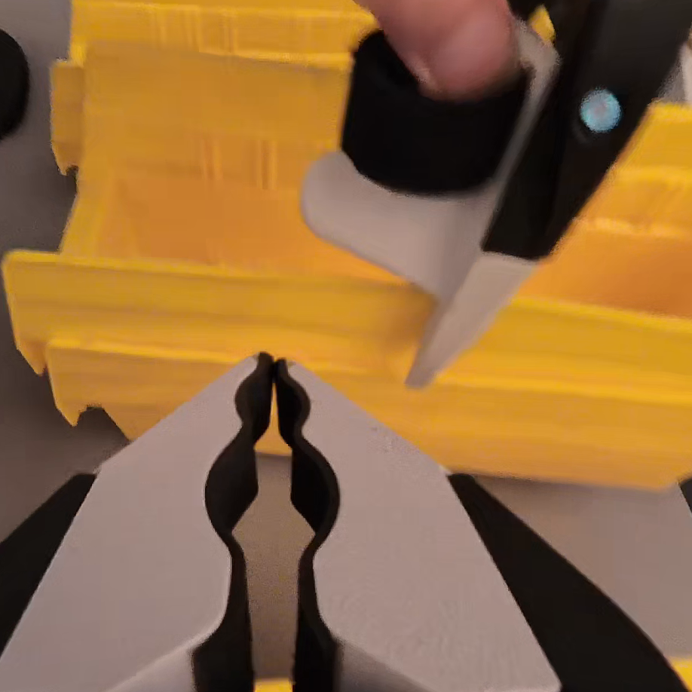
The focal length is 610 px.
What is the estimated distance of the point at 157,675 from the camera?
0.061m

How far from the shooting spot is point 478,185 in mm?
143

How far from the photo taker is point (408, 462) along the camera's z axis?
9.8 centimetres

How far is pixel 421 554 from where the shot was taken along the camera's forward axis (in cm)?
8.0

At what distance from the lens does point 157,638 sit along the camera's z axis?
2.55 inches

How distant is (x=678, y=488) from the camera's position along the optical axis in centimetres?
35.2

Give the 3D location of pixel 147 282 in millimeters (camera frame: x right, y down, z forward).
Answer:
(-59, -17, 173)

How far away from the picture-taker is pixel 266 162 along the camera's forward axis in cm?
25.7

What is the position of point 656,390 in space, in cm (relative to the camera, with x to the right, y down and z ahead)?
(9.9, 1.7, 21.0)

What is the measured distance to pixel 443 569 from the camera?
78 mm

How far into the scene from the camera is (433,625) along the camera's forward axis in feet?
0.230
